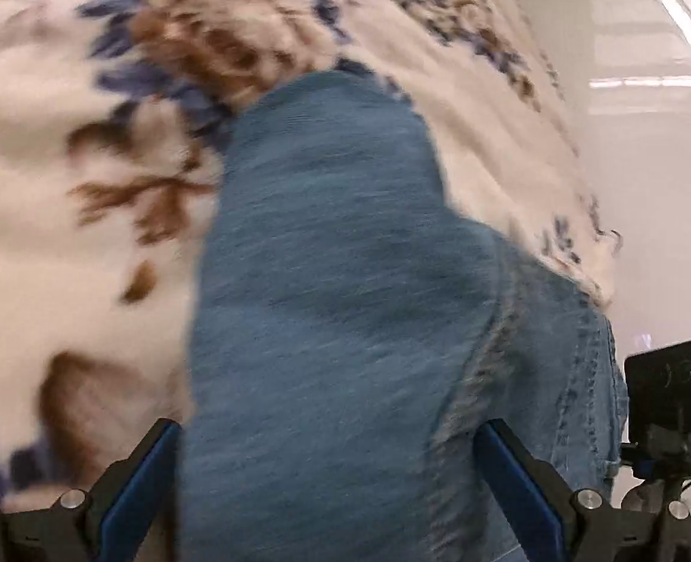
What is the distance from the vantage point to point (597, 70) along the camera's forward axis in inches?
20.88

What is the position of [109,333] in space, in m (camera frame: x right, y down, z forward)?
(-0.082, 0.016, 0.107)

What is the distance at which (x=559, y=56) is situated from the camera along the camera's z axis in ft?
1.92

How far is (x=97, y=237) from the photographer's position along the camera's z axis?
110 mm

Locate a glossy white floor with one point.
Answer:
[684, 179]

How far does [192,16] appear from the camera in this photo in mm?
135

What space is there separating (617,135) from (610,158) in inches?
2.08

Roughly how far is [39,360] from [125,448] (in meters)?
0.04

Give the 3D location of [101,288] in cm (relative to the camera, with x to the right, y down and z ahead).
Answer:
(-8.6, 0.1, 10.8)

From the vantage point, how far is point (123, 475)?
2.80 inches

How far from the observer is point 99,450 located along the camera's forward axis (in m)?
0.10

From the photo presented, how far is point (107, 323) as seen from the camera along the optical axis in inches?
4.22

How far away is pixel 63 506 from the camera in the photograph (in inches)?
2.09

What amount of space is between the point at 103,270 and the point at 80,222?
21mm

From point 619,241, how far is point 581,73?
366 mm
